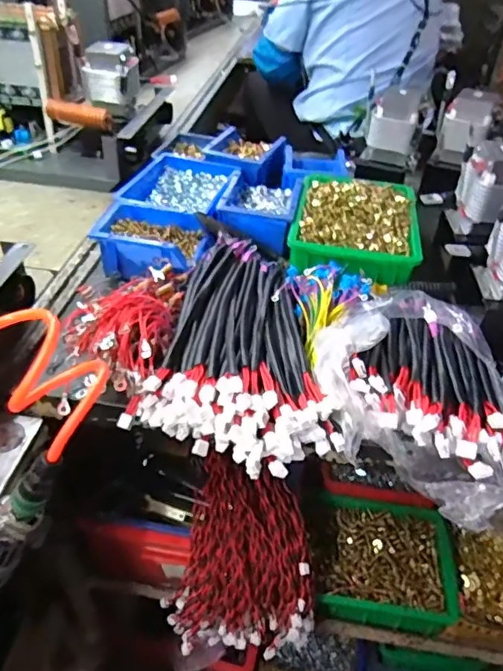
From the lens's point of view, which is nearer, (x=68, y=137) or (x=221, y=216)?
(x=221, y=216)

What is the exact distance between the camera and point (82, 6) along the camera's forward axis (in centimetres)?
127.4

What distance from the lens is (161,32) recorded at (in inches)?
67.12

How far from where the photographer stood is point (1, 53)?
3.118 feet

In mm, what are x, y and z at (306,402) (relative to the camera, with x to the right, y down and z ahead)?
(53, 65, 518)

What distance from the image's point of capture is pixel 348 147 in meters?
1.356

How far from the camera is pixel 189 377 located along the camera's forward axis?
0.525 metres

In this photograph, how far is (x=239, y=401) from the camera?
496 millimetres

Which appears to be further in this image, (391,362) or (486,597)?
(486,597)

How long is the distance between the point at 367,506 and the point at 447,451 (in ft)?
1.466

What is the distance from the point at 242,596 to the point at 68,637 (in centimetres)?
39.7

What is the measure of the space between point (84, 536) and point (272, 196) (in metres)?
0.596

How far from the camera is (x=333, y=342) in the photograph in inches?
22.55

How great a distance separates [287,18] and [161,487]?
47.51 inches

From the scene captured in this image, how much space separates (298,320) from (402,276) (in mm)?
175

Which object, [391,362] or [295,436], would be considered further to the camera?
[391,362]

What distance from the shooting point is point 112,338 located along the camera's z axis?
0.551 metres

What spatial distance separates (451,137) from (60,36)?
29.49 inches

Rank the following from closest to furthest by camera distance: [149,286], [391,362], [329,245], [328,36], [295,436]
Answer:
[295,436]
[391,362]
[149,286]
[329,245]
[328,36]

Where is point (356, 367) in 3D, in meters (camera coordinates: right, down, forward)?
(0.109, 0.033, 0.555)

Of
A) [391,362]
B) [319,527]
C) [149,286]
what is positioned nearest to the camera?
[391,362]

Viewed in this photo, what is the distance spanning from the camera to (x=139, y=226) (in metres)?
0.767

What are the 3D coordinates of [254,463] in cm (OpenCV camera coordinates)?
(0.3, 11.7, 48.9)
